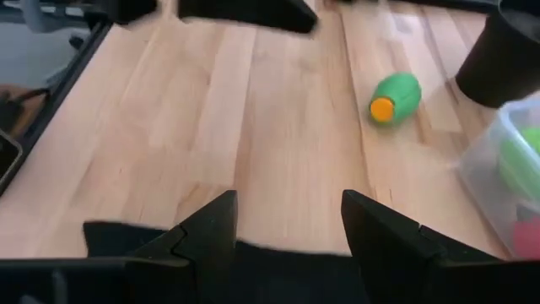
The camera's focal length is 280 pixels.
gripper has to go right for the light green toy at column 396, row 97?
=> yes
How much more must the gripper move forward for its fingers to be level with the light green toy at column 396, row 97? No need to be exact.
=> 21 centimeters
